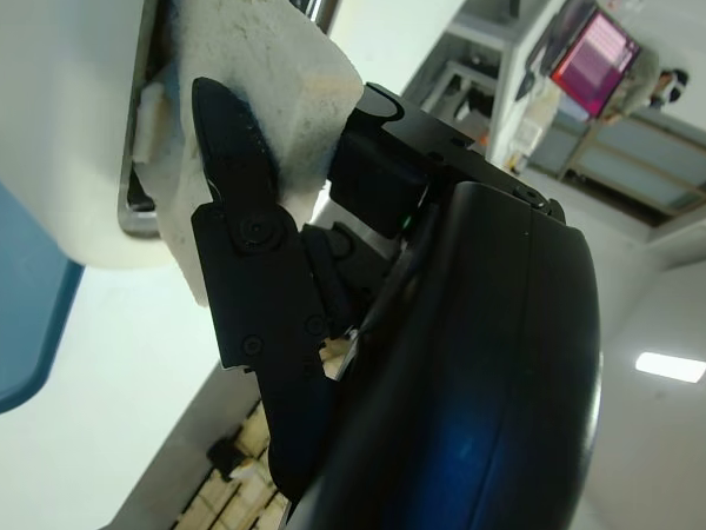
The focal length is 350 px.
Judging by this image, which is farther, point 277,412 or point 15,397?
point 15,397

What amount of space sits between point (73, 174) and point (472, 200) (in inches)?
4.98

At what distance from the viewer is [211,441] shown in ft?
9.48

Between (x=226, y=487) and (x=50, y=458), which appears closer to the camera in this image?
(x=50, y=458)

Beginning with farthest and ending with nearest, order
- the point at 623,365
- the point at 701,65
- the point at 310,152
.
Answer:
the point at 623,365 > the point at 701,65 > the point at 310,152

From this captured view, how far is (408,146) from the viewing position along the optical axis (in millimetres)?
95

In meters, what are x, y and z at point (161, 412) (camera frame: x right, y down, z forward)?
(-0.310, 0.239, 0.567)

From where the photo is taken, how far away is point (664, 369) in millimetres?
3427

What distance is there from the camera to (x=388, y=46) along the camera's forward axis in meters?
0.50

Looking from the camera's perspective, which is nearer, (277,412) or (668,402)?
(277,412)

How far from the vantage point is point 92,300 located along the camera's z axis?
1.117 feet

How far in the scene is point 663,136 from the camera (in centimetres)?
359.8

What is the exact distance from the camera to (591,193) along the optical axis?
4644 millimetres

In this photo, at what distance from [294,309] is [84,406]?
485mm

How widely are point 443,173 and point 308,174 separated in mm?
38

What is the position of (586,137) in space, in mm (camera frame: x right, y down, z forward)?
(2755, -1507, 4191)

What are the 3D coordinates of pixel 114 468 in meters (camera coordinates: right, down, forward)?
(-0.372, 0.317, 0.540)

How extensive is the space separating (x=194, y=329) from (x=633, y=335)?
499.7cm

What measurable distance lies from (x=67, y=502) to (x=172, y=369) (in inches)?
9.17

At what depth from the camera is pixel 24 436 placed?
0.36m

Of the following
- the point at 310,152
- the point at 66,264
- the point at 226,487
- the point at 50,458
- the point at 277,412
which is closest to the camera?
the point at 277,412

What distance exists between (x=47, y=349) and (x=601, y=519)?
405.4 cm

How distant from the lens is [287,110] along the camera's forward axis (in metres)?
0.09
